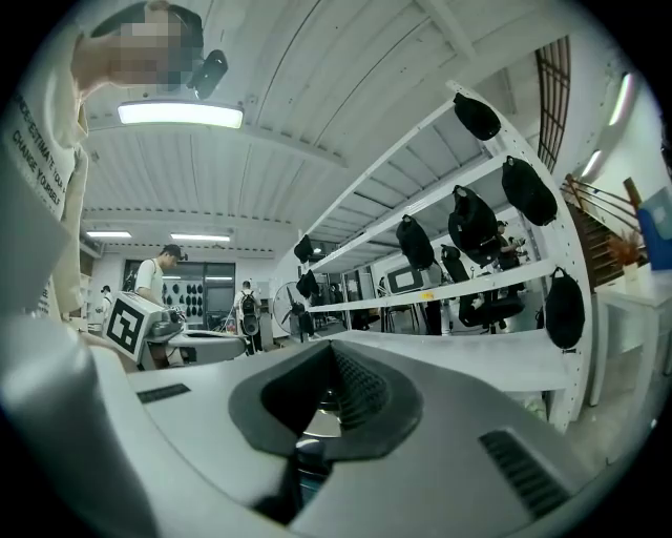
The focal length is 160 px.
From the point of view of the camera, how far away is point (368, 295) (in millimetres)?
6919

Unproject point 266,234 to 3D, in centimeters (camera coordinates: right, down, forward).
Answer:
(-174.4, -80.3, 390.6)

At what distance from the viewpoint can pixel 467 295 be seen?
1242 millimetres

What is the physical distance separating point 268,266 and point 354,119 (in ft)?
14.705

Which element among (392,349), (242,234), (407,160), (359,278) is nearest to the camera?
(407,160)

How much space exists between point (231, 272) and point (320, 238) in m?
3.770

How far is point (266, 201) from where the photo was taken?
8.623 feet

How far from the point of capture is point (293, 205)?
2.894m

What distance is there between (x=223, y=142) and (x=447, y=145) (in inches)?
88.05

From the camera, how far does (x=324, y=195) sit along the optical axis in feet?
8.969

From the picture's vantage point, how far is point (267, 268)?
481.5 cm

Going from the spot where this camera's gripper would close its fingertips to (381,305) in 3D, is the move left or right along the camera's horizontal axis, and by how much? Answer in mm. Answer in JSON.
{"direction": "right", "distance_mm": 290}

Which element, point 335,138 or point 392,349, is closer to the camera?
point 392,349

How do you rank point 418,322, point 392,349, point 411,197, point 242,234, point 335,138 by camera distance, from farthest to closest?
1. point 242,234
2. point 418,322
3. point 335,138
4. point 411,197
5. point 392,349

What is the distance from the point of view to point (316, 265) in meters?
1.583

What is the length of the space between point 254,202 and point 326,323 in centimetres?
434.8

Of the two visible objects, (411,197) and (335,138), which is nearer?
(411,197)

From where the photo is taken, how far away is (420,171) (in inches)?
39.66

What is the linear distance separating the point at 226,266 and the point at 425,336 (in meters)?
5.122

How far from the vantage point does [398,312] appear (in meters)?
3.509

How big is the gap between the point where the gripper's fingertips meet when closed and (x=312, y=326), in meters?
1.692

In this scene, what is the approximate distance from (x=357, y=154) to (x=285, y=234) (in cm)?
263.8

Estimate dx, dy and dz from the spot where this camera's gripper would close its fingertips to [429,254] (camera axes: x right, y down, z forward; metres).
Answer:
(0.446, -0.103, 0.549)

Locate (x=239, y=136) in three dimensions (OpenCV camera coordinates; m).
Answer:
(-0.957, -1.331, 1.216)

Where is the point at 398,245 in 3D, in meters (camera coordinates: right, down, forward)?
(0.578, -0.181, 1.342)

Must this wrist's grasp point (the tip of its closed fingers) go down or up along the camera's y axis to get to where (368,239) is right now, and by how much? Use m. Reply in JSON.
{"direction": "up", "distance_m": 0.225}

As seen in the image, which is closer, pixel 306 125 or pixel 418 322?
pixel 306 125
